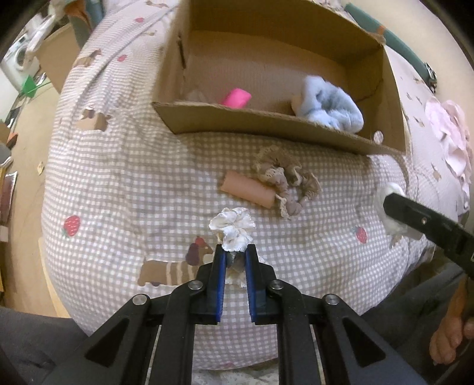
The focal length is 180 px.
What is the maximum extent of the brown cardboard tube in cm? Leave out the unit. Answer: 5.0
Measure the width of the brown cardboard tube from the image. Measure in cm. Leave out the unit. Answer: 2.0
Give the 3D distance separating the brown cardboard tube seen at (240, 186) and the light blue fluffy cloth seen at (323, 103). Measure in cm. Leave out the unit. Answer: 14.2
